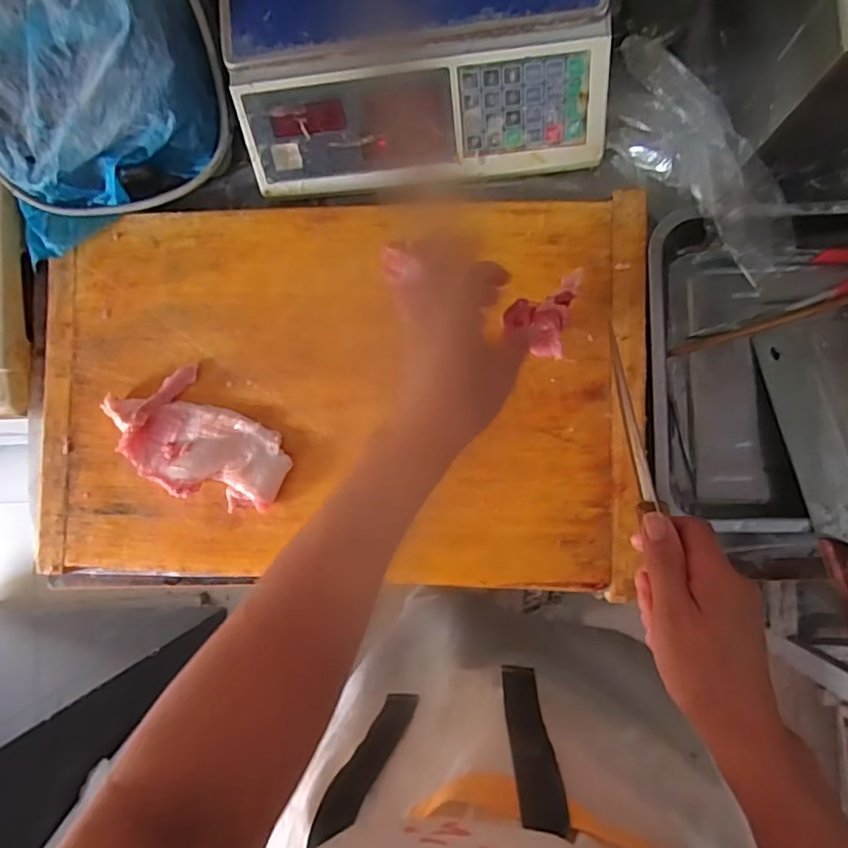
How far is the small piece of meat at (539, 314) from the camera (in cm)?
48.0
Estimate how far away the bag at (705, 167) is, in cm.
51.6
